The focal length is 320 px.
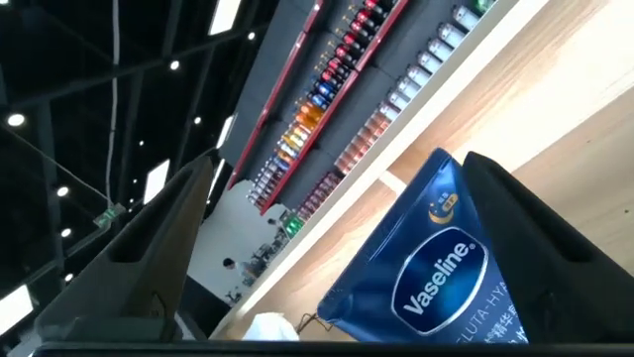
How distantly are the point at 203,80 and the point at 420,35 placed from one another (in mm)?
3522

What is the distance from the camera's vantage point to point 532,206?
8.9 centimetres

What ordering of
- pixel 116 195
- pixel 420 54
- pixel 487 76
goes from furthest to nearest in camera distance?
pixel 116 195 → pixel 420 54 → pixel 487 76

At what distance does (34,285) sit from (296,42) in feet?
15.351

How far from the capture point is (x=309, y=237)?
24.02 inches

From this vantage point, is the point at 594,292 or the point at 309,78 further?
the point at 309,78

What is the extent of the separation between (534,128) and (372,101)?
74.00 inches

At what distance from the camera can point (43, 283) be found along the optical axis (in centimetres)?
430.4

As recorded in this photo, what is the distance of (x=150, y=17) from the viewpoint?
3408 millimetres

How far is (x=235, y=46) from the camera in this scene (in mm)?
4710

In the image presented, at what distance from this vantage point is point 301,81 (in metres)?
2.295

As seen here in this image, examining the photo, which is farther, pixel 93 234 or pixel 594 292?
pixel 93 234

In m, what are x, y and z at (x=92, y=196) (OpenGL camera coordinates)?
(-2.914, -0.213, -4.224)

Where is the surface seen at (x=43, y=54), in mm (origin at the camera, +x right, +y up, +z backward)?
(-2376, 1104, -2813)

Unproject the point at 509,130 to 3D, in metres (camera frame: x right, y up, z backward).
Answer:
(0.255, 0.066, -0.426)

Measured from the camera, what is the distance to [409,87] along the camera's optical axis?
1.895 meters

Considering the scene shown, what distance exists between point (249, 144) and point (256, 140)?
2.67 inches

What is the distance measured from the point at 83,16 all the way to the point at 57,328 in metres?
3.814

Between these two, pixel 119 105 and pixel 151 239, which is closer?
pixel 151 239

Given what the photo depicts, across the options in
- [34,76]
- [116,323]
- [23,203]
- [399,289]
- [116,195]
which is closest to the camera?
[116,323]

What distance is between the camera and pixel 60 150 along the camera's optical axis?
3521 millimetres

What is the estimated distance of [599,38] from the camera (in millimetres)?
332

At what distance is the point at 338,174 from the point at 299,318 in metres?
1.610
